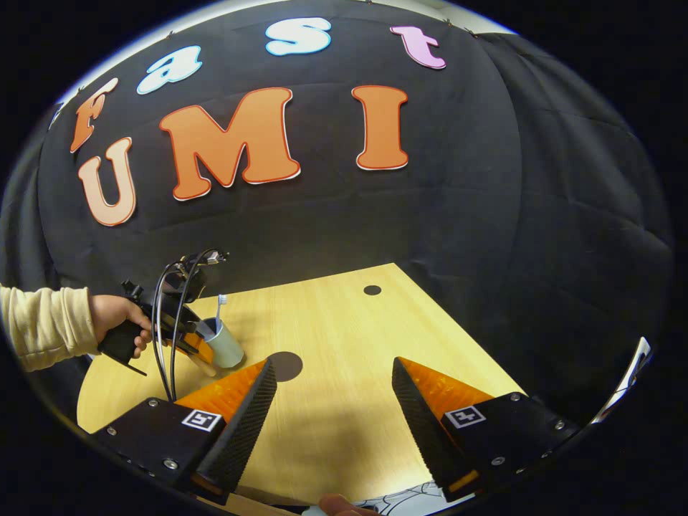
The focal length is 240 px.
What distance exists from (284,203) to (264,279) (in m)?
0.290

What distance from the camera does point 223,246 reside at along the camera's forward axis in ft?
2.013

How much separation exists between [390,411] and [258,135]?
28.38 inches

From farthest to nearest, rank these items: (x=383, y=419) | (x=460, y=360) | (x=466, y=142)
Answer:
(x=466, y=142)
(x=460, y=360)
(x=383, y=419)

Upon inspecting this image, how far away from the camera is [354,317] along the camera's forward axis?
0.553 m

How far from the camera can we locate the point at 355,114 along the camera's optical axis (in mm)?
495

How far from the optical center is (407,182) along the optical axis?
0.635 meters

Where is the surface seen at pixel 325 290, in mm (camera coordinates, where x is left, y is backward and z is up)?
(56, -681, -111)

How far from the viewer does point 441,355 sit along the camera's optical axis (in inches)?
15.73

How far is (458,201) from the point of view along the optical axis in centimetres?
67.6

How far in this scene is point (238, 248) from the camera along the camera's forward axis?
62.8cm

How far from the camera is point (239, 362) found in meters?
0.421

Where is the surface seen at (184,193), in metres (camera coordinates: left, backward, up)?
(0.433, -0.498, 0.208)

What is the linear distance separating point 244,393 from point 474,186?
30.99 inches

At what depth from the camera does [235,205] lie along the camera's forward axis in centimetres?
56.0

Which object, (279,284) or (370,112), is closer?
(370,112)

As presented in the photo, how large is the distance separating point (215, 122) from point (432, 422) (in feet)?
2.270

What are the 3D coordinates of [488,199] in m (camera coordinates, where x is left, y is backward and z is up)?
(-0.460, -0.605, 0.211)

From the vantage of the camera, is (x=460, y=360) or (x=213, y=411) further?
(x=460, y=360)

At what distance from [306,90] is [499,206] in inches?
26.33

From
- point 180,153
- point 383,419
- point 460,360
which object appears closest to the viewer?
point 383,419

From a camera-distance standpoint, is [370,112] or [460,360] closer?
[460,360]

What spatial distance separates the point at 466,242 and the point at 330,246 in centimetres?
45.9
